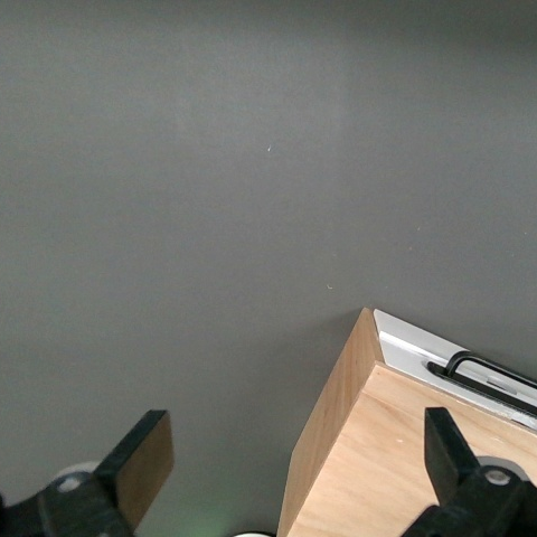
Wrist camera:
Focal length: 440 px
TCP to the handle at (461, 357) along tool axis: 29.0 centimetres
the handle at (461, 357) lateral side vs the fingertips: Right
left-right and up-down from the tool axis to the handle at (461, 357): Right: 15.2 centimetres, then down: 5.2 centimetres
